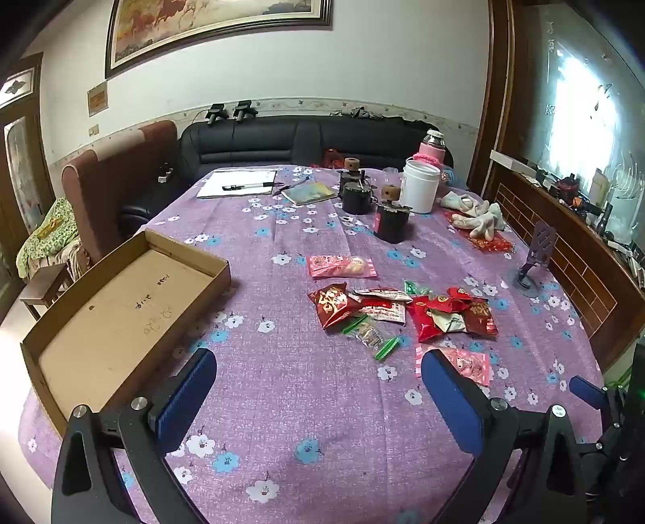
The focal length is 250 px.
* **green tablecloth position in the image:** green tablecloth not found
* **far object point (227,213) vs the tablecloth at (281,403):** point (227,213)
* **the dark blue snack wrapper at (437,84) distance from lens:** not in the image
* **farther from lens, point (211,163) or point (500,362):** point (211,163)
